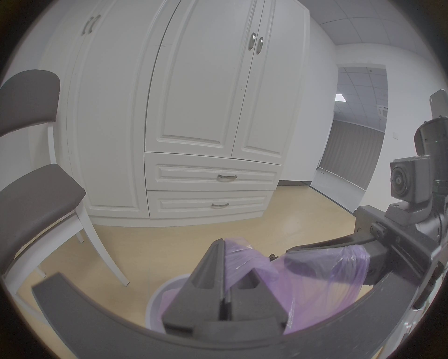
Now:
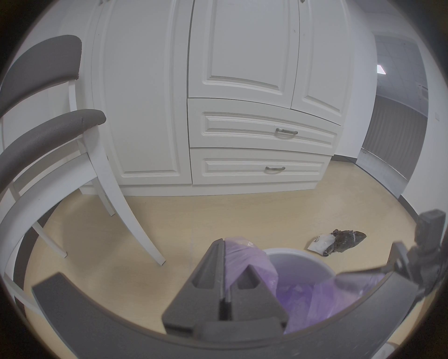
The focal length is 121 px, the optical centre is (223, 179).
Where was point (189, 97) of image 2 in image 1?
[146, 151]
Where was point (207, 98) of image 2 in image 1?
[160, 153]
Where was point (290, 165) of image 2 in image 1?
[233, 201]
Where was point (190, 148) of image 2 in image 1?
[147, 190]
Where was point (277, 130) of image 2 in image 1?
[218, 176]
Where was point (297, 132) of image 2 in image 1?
[236, 176]
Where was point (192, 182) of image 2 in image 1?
[150, 216]
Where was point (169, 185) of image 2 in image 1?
[130, 218]
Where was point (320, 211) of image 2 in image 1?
[263, 237]
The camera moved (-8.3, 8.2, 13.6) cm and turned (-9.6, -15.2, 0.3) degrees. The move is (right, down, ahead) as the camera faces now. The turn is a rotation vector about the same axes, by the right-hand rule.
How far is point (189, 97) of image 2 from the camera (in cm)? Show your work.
Same point in image 1: (146, 151)
Lens distortion: too large to triangulate
Estimated depth: about 35.2 cm
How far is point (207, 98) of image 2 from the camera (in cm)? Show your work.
Same point in image 1: (160, 153)
Lens distortion: too large to triangulate
Estimated depth: about 36.1 cm
